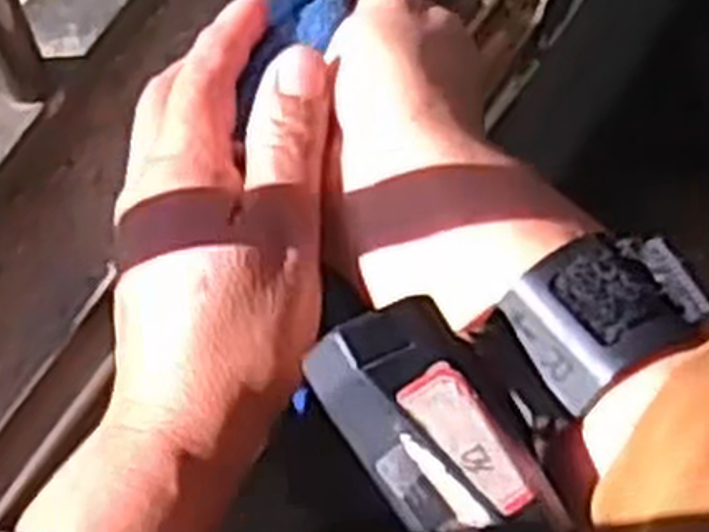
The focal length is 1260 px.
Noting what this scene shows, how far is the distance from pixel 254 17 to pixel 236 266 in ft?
0.32

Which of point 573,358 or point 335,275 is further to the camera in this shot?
point 335,275

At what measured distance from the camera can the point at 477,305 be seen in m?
0.32

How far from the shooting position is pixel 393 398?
291mm

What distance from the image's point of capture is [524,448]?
0.29 meters

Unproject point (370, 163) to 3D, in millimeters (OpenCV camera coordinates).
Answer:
(4, -28, 349)

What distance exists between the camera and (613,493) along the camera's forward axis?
0.29 meters

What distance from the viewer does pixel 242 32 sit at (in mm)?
386

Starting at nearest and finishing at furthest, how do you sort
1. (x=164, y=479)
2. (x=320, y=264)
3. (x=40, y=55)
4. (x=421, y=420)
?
(x=421, y=420), (x=164, y=479), (x=320, y=264), (x=40, y=55)

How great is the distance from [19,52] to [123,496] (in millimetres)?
191

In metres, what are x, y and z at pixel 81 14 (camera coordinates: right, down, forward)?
(-0.103, -0.094, 0.479)

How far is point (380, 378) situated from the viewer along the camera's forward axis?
0.957 feet

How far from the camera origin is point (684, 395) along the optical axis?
0.29m

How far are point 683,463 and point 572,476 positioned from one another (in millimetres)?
30

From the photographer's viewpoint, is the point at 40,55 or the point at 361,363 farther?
the point at 40,55

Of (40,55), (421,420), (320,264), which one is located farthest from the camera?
(40,55)

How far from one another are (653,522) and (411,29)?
0.512 ft

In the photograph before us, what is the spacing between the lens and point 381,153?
34.8cm

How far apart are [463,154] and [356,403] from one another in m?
0.08

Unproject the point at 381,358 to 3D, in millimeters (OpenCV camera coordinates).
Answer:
(6, 22, 294)

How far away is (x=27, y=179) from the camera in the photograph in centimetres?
47.1

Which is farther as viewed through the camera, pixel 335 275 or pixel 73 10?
pixel 73 10

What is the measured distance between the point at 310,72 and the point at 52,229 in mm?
164
